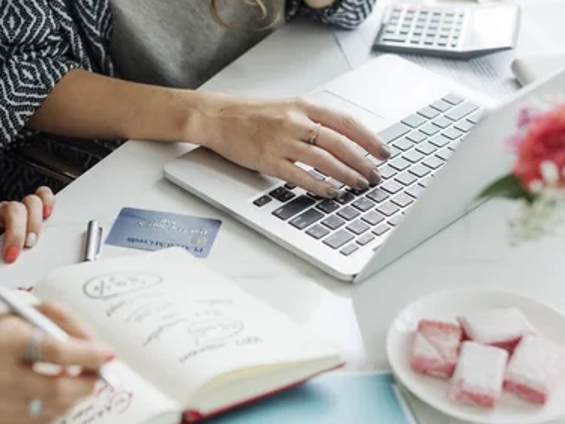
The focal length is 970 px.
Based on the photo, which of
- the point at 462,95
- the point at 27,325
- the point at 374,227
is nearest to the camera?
the point at 27,325

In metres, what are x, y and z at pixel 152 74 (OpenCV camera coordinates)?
(-0.17, -0.18, 1.29)

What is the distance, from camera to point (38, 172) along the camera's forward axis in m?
1.30

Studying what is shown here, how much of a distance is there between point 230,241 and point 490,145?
0.28m

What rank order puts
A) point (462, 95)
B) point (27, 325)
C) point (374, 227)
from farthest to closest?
1. point (462, 95)
2. point (374, 227)
3. point (27, 325)

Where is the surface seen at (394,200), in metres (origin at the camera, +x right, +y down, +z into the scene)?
(0.11, -0.01, 0.95)

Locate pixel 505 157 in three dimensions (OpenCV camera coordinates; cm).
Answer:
(18, -4, 78)

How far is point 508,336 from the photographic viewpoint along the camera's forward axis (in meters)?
0.76

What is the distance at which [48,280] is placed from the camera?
31.8 inches

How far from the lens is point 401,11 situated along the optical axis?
4.25ft

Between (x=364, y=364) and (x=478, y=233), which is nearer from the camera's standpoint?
(x=364, y=364)

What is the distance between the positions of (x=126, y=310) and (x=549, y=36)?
741mm

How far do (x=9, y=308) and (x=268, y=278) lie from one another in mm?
255

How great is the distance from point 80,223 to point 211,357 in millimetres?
282

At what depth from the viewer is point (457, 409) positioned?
2.38 feet

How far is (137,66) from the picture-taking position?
129 cm

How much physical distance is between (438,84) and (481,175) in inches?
14.1

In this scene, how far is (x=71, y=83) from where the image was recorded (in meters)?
1.15

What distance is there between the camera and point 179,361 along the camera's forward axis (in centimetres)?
72

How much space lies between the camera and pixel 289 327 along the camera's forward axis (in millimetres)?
778

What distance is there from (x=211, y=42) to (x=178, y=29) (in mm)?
48

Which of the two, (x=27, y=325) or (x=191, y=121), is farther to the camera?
(x=191, y=121)

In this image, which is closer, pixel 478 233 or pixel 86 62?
pixel 478 233
